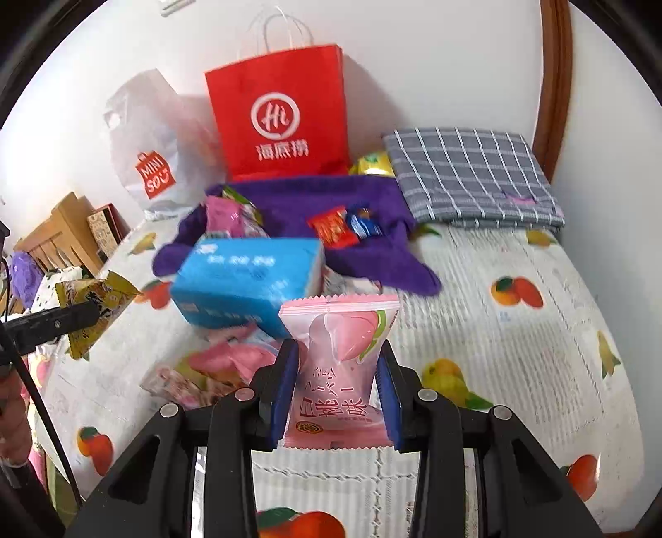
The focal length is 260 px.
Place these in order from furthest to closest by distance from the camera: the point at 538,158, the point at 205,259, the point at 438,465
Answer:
the point at 538,158 → the point at 205,259 → the point at 438,465

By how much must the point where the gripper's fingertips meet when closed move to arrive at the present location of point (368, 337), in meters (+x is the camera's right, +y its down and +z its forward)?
(0.012, -0.014, -0.030)

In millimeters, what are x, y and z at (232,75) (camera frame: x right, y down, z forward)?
(-171, -338, 291)

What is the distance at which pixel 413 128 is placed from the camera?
423 millimetres

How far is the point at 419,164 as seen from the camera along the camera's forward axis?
0.395 meters

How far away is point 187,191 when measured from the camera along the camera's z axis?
0.422 meters

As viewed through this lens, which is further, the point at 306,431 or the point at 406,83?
the point at 406,83

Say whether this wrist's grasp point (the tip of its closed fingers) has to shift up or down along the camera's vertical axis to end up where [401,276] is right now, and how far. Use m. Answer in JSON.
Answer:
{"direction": "up", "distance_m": 0.042}

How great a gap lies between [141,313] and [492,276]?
0.475m

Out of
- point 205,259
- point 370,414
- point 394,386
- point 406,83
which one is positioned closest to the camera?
point 394,386

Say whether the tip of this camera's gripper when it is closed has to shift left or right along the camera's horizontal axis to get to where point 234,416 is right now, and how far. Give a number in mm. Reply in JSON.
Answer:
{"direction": "left", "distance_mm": 32}

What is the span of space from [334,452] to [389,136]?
50.2cm

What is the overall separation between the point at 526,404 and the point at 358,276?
227mm

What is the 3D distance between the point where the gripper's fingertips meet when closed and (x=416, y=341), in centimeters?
13.1

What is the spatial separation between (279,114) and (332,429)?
433 mm

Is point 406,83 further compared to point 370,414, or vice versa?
point 406,83

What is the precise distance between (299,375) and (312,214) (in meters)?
0.324

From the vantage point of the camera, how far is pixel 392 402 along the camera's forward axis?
7.8cm

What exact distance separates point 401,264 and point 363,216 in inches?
4.57

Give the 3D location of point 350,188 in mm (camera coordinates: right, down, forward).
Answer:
(24, -160, 421)

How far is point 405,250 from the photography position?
26.7 centimetres

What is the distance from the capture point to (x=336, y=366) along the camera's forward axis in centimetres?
10.0

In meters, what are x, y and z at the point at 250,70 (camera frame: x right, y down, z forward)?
(-0.138, -0.338, 0.287)

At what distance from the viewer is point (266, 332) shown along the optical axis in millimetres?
242

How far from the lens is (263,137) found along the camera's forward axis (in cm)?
38.2

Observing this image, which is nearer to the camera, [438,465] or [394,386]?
[438,465]

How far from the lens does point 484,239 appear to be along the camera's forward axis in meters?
0.334
